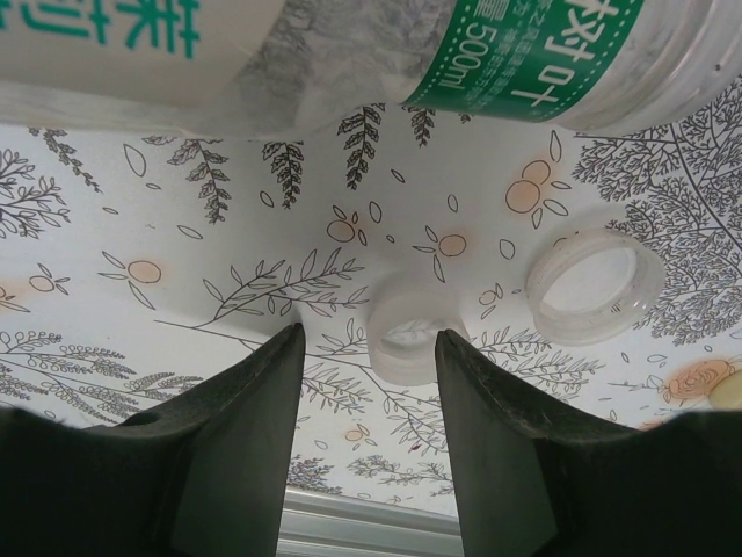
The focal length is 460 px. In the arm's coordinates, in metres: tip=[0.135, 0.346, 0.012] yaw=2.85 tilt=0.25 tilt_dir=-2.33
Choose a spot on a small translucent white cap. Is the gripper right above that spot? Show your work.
Small translucent white cap: pixel (596, 283)
Where the gripper would land: (367, 332)
Gap right in the picture ≈ 0.077 m
Gap up in the picture ≈ 0.013 m
Picture right, in the arm's axes = (cos(yaw), sin(yaw)) = (cos(2.85), sin(2.85)) = (-0.958, 0.287)
Picture up, in the arm's axes = (-sin(yaw), cos(yaw)) = (-0.287, -0.958)
Move = gap right · picture right + gap up · picture up = 0.077 · (-0.958, 0.287) + 0.013 · (-0.287, -0.958) = (-0.077, 0.010) m
New position = tip + move = (0.135, 0.346) + (-0.077, 0.010) = (0.058, 0.356) m
Length of the move = √((-0.077)² + 0.010²) = 0.078 m
Lined up (within 0.02 m)? 0.078 ≥ 0.02, so no
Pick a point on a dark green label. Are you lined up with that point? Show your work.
Dark green label: pixel (514, 58)
Where the gripper would land: (367, 332)
Gap right in the picture ≈ 0.018 m
Gap up in the picture ≈ 0.091 m
Picture right, in the arm's axes = (cos(yaw), sin(yaw)) = (cos(2.85), sin(2.85)) = (-0.958, 0.287)
Picture up, in the arm's axes = (-sin(yaw), cos(yaw)) = (-0.287, -0.958)
Move = gap right · picture right + gap up · picture up = 0.018 · (-0.958, 0.287) + 0.091 · (-0.287, -0.958) = (-0.043, -0.082) m
New position = tip + move = (0.135, 0.346) + (-0.043, -0.082) = (0.092, 0.264) m
Length of the move = √((-0.043)² + (-0.082)²) = 0.093 m
Lined up (within 0.02 m)? 0.093 ≥ 0.02, so no
